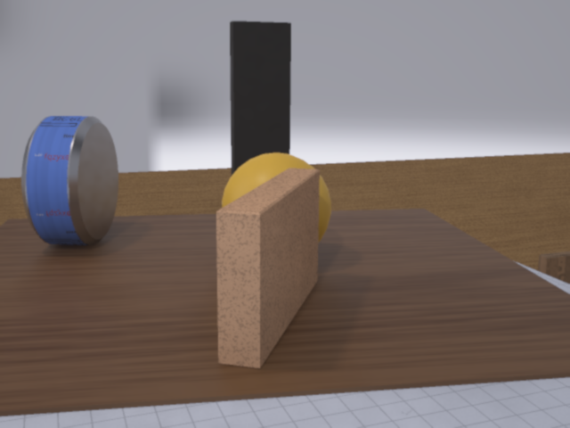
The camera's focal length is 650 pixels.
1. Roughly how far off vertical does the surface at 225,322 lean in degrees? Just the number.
0
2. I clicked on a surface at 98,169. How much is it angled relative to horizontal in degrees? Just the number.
90
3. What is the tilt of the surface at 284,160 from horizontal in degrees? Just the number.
21
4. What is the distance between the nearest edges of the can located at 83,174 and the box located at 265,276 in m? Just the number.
0.13
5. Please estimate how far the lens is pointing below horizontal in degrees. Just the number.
13
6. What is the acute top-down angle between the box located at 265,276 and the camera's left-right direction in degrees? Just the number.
76
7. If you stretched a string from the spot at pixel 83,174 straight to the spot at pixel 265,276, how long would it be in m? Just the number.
0.19
